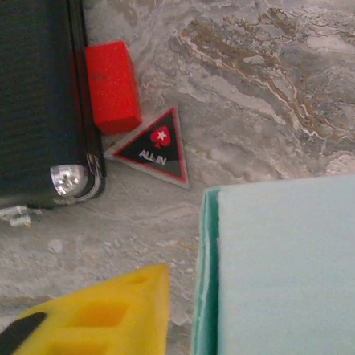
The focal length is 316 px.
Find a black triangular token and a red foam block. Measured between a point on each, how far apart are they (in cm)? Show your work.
Black triangular token: at (153, 148), depth ≈ 23.4 cm
Red foam block: at (113, 86), depth ≈ 22.1 cm
Difference across the image ≈ 5.1 cm
Depth difference = 23.4 - 22.1 = 1.3 cm
Straight-line distance = √(difference across the image² + depth difference²) = √(5.1² + 1.3²) = 5.3 cm
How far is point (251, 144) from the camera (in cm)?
24.1
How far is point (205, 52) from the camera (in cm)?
25.8
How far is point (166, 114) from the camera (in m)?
0.240
